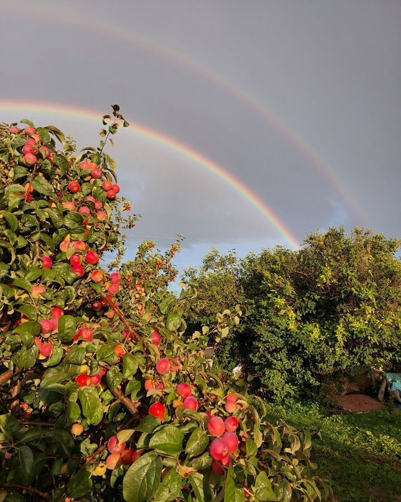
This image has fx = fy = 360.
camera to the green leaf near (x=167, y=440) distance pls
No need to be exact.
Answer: That's 79 centimetres.
